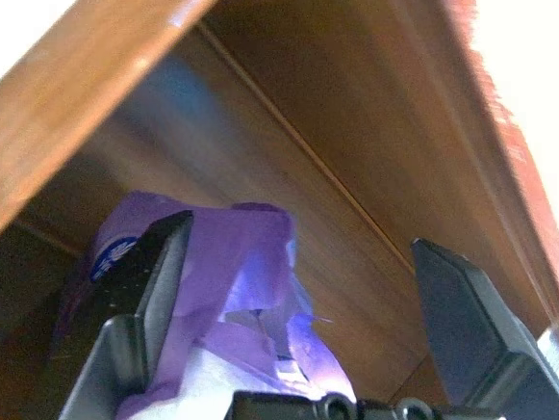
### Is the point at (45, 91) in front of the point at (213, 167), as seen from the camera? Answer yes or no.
Yes.

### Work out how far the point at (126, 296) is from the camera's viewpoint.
7.3 cm.

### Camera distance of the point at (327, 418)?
6.2 cm.

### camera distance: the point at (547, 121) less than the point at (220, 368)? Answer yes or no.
No.

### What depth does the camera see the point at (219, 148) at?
23.8 cm.

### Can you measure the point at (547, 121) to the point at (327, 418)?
11.7 cm.

